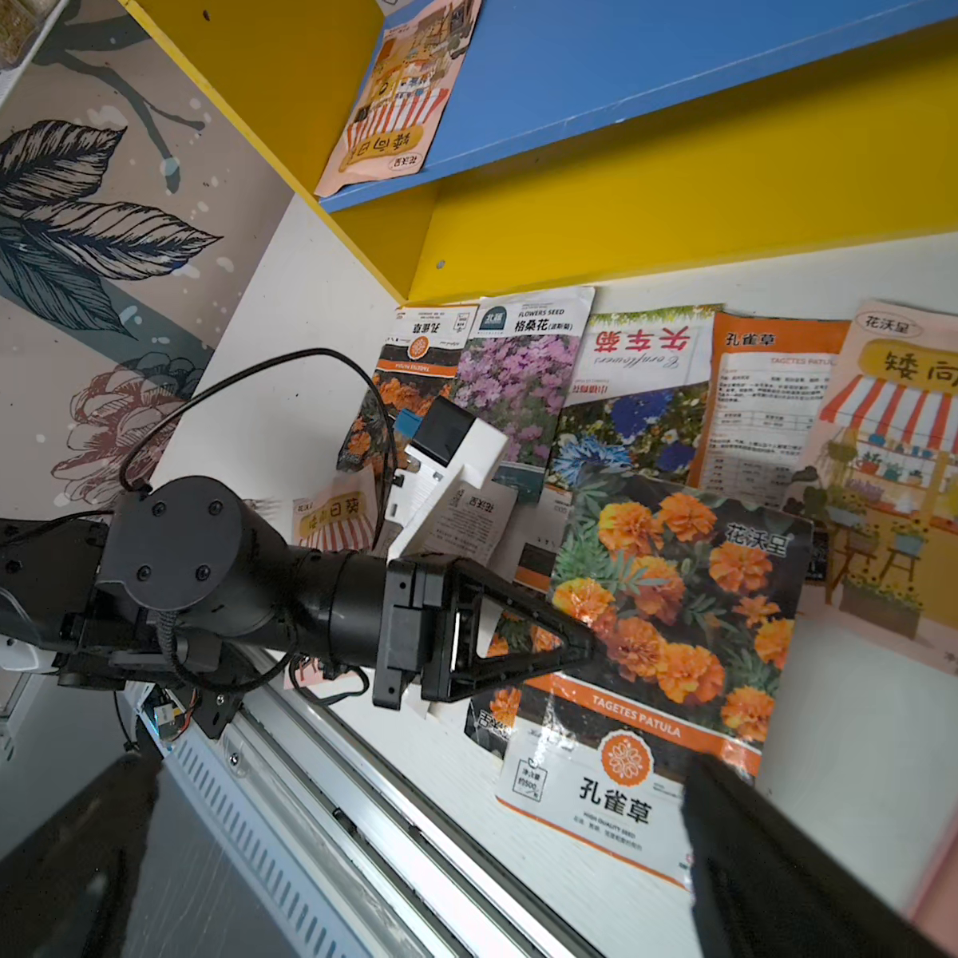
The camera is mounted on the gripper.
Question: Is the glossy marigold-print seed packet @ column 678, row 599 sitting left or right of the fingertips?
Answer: right

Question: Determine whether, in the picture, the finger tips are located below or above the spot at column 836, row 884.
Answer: above

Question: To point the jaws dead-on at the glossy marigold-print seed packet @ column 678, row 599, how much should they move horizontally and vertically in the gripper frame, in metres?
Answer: right by 0.131; down by 0.083

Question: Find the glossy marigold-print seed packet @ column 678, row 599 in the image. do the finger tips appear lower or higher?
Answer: lower

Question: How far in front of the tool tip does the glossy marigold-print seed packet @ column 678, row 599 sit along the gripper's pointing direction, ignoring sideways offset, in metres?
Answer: 0.151

